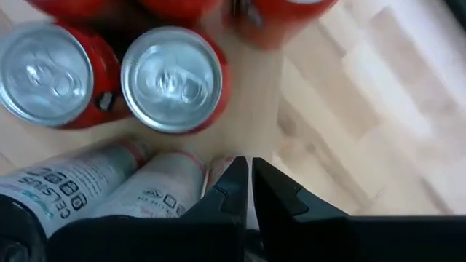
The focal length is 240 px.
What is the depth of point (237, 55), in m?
0.26
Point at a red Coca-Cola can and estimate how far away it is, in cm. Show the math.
Location: (60, 86)
Edges: (65, 25), (65, 127)
Apparent size = 127 - 25 = 102 px
True size: about 5.5 cm
Depth = focal length * true size / apparent size = 240 * 5.5 / 102 = 12.9 cm
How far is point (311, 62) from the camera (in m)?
0.29
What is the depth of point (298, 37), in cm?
28.5
